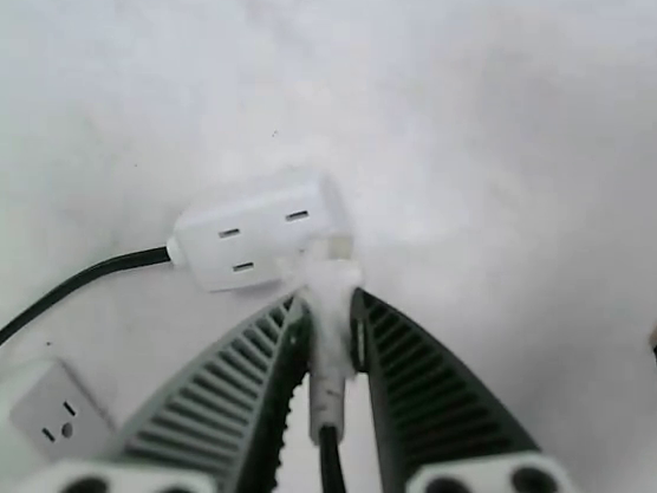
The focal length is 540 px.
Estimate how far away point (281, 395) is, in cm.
10.4
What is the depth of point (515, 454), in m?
0.082
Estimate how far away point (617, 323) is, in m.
0.189
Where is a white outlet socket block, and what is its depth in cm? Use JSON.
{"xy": [238, 238], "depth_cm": 16.7}
